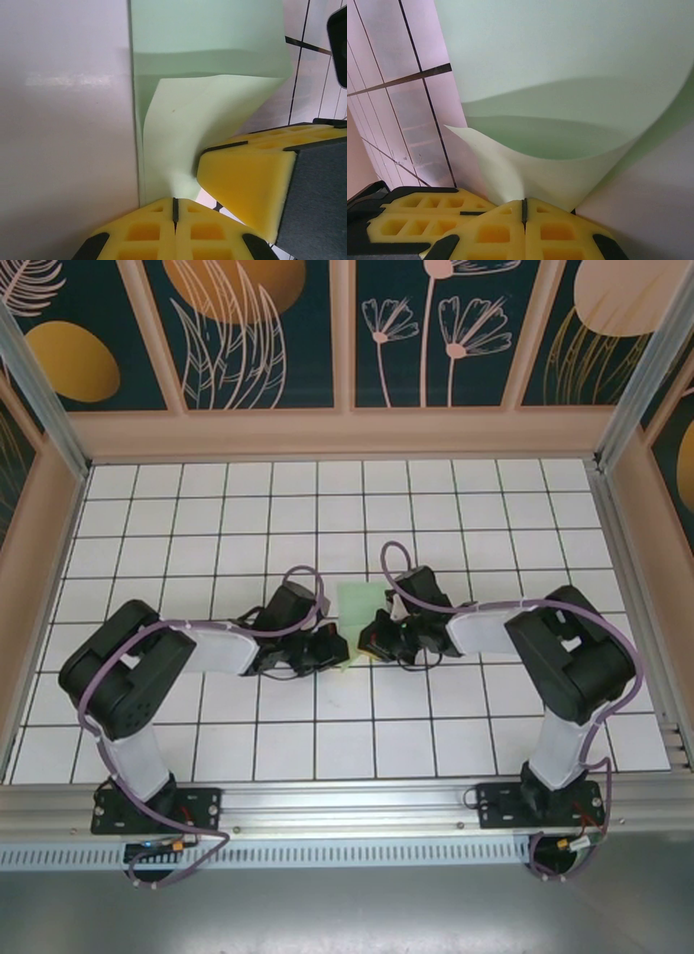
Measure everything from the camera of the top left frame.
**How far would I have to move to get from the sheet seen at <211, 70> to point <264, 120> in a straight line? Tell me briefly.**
roughly 7.2 cm

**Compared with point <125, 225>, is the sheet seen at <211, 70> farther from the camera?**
yep

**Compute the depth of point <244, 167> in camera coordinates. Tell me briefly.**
The depth is 8.4 cm.

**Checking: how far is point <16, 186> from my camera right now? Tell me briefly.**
Roughly 5.3 cm from the viewpoint.

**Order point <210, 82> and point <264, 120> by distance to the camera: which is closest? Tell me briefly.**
Point <210, 82> sits closer.

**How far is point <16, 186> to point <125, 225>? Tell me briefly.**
~3.3 cm

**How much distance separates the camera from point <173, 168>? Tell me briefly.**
Around 9.2 cm.

